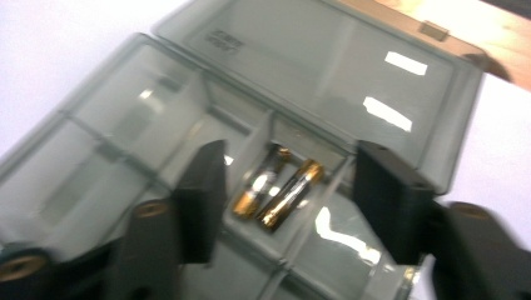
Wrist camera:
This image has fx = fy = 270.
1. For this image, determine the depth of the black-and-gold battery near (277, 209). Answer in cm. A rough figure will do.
Close to 16 centimeters.
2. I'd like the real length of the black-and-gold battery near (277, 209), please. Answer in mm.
It comes to about 51 millimeters.
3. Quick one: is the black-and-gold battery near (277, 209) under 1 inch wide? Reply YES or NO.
YES
